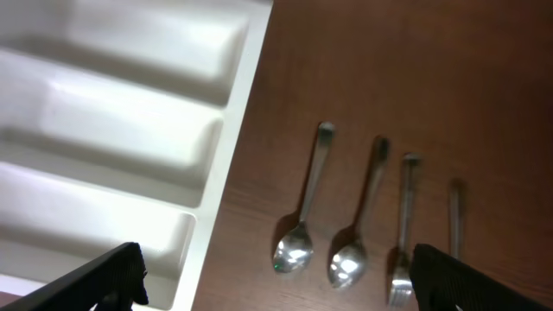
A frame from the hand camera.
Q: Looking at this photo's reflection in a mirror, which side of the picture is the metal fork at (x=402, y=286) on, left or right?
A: left
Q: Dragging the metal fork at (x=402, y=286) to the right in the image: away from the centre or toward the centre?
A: away from the centre
